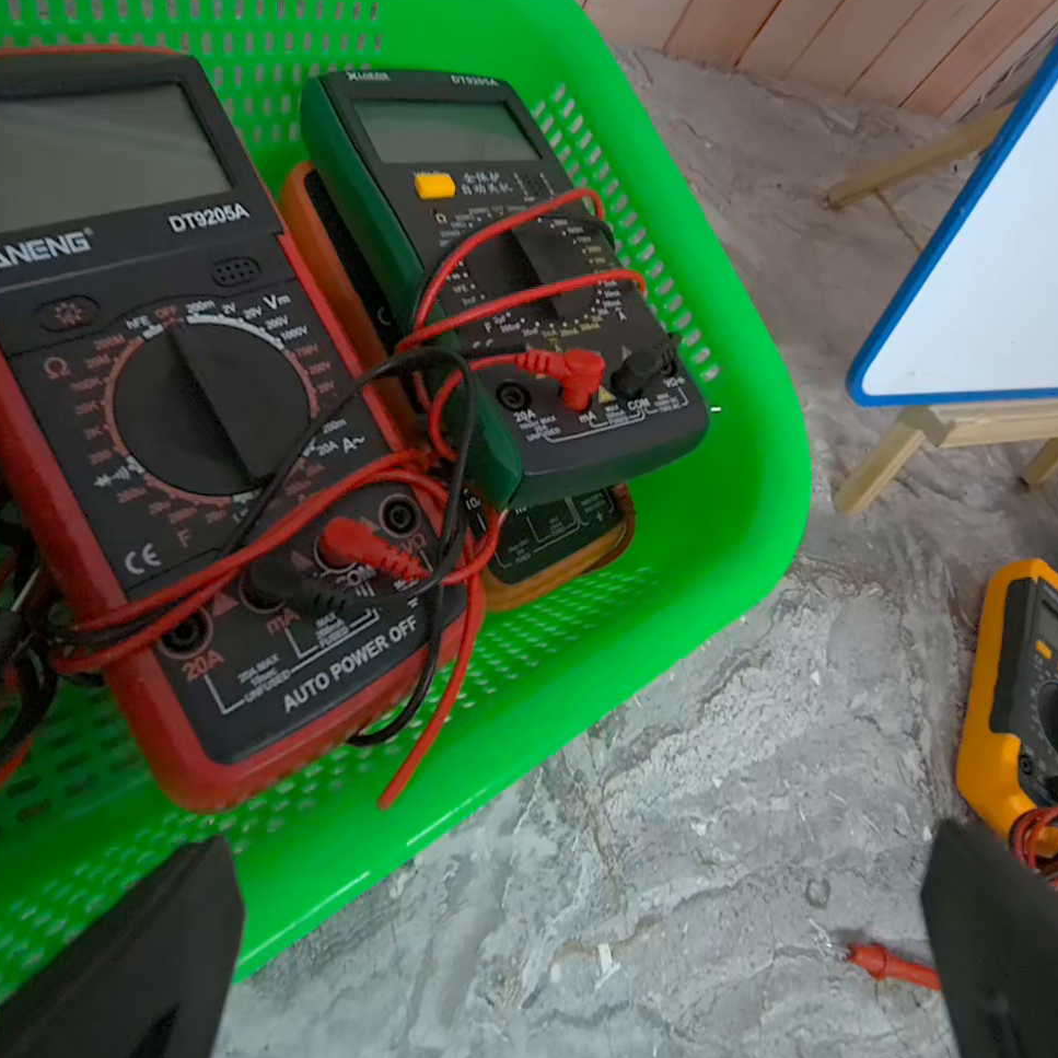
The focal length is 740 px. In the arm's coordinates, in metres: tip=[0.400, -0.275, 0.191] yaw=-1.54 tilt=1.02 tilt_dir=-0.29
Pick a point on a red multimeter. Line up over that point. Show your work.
Red multimeter: pixel (143, 341)
Going straight down, the gripper lands at: (419, 858)
Offset right in the image: about -0.077 m
Offset up in the image: about 0.105 m
Image right, in the arm's axes = (cos(yaw), sin(yaw)) = (cos(-1.54), sin(-1.54)) = (0.031, -1.000)
Image up, in the arm's axes = (-sin(yaw), cos(yaw)) = (1.000, 0.031)
Move = offset right * image right + offset up * image up = -0.077 * (0.031, -1.000) + 0.105 * (1.000, 0.031) = (0.103, 0.080) m
Target = tip + move = (0.400, -0.275) + (0.103, 0.080) = (0.503, -0.195) m
Length of the move = sqrt(0.103^2 + 0.080^2) = 0.130 m
Lined up to begin with (within 0.02 m)? 0.130 >= 0.02, so no
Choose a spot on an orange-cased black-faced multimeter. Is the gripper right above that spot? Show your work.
Orange-cased black-faced multimeter: pixel (1041, 674)
Going straight down, the gripper lands at: (419, 858)
Offset right in the image: about 0.337 m
Offset up in the image: about 0.075 m
Image right, in the arm's axes = (cos(yaw), sin(yaw)) = (cos(-1.54), sin(-1.54)) = (0.031, -1.000)
Image up, in the arm's axes = (-sin(yaw), cos(yaw)) = (1.000, 0.031)
Move = offset right * image right + offset up * image up = 0.337 * (0.031, -1.000) + 0.075 * (1.000, 0.031) = (0.085, -0.335) m
Target = tip + move = (0.400, -0.275) + (0.085, -0.335) = (0.485, -0.610) m
Length of the move = sqrt(0.085^2 + (-0.335)^2) = 0.346 m
Lined up (within 0.02 m)? 0.346 >= 0.02, so no
